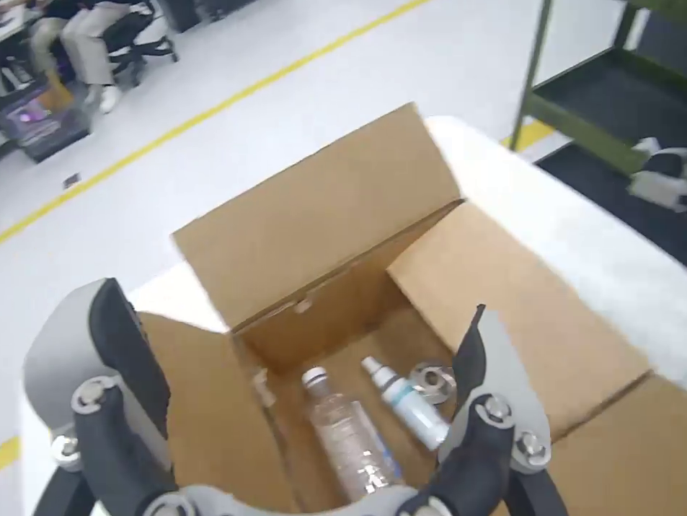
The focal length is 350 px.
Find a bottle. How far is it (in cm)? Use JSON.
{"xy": [362, 462], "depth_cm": 37.4}
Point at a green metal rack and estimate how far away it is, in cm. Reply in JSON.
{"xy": [590, 108], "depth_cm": 84.2}
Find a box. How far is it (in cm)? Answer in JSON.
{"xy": [360, 251], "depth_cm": 38.4}
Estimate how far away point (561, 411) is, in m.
0.261
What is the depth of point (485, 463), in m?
0.071
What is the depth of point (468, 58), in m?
1.810
